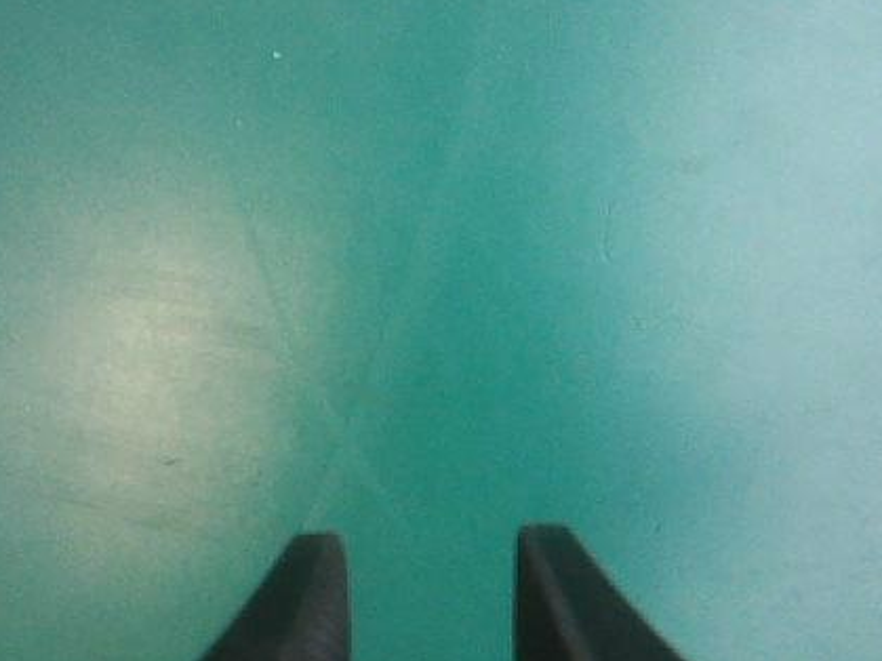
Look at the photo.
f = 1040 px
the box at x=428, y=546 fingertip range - 10.2 cm
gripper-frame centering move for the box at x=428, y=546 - right: 0.1 cm and down: 4.9 cm
